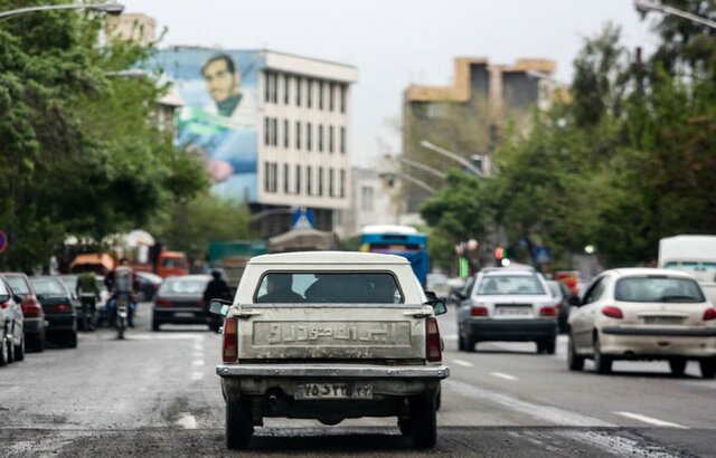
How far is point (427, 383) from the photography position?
47.9 ft

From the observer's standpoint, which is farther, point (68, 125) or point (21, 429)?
point (68, 125)

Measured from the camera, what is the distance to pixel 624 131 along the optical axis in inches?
3051

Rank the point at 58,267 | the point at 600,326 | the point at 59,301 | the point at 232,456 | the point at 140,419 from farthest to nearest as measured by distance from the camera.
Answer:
1. the point at 58,267
2. the point at 59,301
3. the point at 600,326
4. the point at 140,419
5. the point at 232,456

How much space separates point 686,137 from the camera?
1981 inches

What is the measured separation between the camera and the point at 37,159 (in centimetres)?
4459

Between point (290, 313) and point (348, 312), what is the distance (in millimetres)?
419

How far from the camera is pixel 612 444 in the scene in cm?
1560

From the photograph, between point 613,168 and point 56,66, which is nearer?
point 56,66

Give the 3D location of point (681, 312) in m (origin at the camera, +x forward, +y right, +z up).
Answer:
(28.23, 4.50, -1.16)

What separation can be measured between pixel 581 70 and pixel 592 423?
61513 millimetres

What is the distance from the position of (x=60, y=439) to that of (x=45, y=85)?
2832cm

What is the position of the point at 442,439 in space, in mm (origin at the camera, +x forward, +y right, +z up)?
(16031, 666, -1664)

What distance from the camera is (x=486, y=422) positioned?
18.1 meters

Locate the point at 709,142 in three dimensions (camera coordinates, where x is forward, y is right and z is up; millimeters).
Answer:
(48875, 8462, 2085)

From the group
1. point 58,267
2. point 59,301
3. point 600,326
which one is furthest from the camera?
point 58,267

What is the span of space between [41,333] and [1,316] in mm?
6476

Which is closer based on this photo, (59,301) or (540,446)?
(540,446)

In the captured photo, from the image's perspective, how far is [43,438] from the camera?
15.8 metres

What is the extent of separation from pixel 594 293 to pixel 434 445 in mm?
15245

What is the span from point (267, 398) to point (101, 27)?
4729 centimetres

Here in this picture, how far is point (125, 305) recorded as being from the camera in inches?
1858

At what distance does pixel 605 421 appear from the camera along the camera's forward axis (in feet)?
60.3
